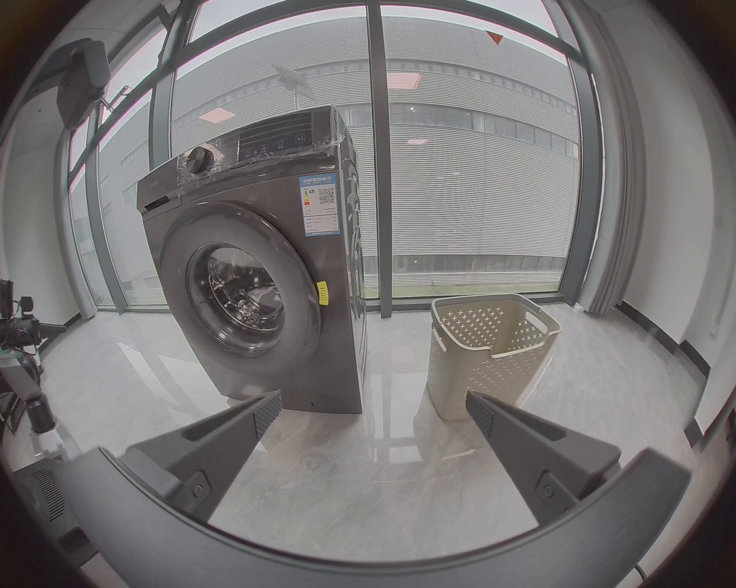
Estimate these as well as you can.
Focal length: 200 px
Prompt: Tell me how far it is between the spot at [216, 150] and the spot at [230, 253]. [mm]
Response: 248 mm

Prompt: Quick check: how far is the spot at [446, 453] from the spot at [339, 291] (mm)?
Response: 575 mm

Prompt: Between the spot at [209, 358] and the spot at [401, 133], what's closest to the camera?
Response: the spot at [209, 358]

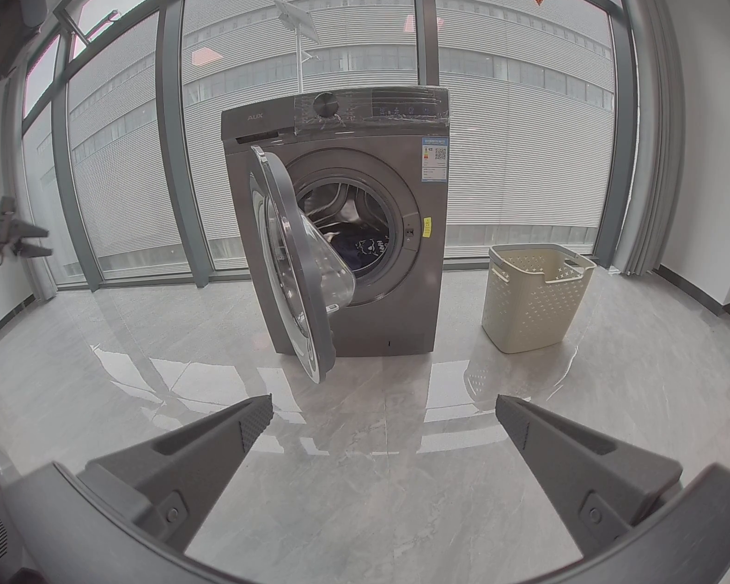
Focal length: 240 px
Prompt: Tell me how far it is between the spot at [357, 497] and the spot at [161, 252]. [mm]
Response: 1981 mm

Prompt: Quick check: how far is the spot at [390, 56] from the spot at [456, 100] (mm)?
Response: 428 mm

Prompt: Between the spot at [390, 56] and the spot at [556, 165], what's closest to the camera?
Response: the spot at [390, 56]

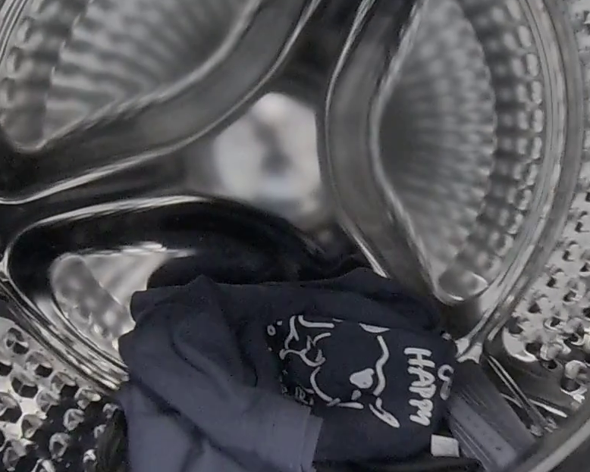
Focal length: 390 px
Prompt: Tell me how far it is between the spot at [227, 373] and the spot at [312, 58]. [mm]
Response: 201 mm

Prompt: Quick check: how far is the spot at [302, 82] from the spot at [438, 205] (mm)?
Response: 131 mm

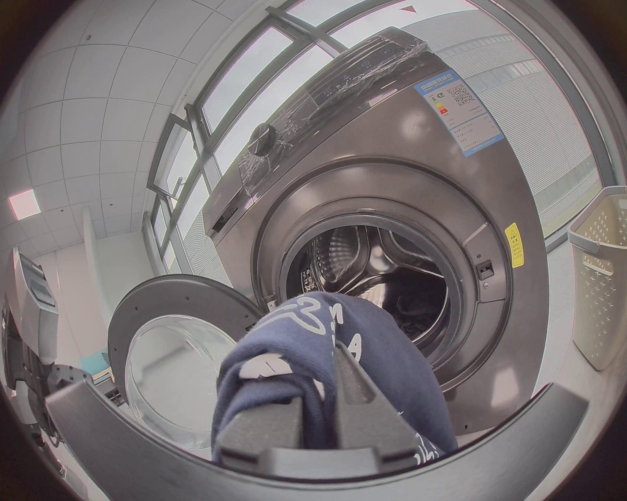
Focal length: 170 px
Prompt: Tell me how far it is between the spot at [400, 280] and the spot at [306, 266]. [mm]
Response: 306 mm

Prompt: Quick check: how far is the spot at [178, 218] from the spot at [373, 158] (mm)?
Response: 2844 mm

